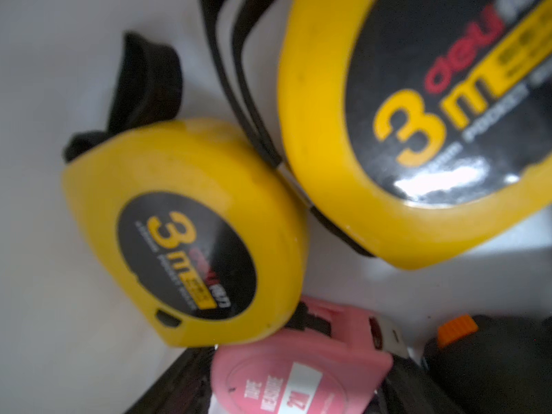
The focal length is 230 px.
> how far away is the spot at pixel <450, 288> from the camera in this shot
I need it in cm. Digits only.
7.1
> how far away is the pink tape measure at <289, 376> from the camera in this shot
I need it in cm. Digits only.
6.9
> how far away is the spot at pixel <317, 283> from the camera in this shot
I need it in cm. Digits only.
8.1
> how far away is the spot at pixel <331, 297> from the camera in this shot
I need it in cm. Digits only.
8.2
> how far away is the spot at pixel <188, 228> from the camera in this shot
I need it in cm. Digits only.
4.7
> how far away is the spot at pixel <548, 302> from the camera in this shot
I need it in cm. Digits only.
6.6
